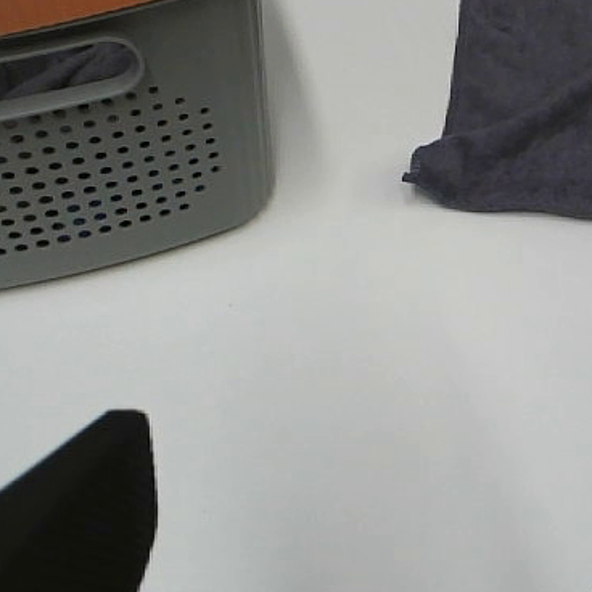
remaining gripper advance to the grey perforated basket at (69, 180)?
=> 0.270 m
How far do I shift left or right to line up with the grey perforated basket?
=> left 0.150 m
